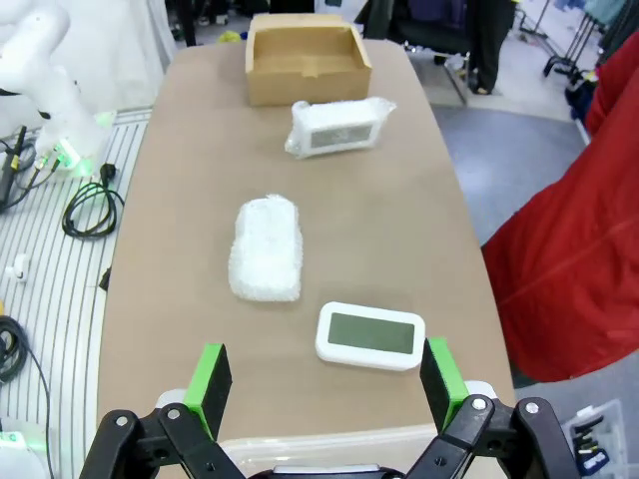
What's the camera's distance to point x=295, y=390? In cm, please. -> 44.8
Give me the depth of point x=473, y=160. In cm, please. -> 190.4
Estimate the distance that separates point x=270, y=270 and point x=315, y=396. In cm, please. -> 17.4
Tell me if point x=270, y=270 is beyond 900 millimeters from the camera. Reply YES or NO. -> NO
